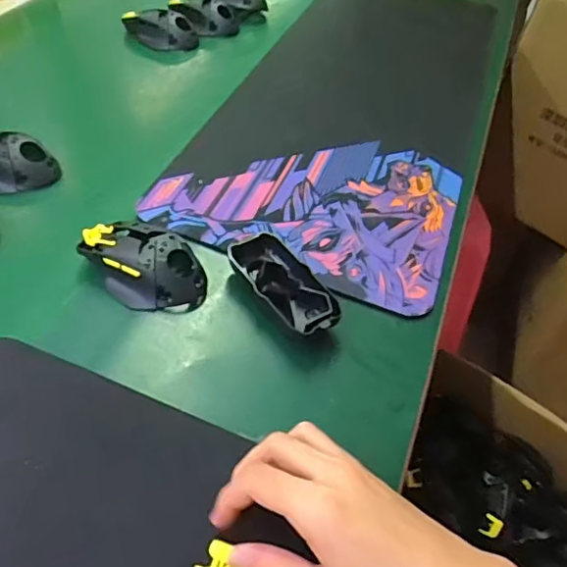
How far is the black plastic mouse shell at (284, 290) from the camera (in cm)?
47.5
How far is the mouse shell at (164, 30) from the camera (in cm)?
79.2
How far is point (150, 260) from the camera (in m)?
0.452
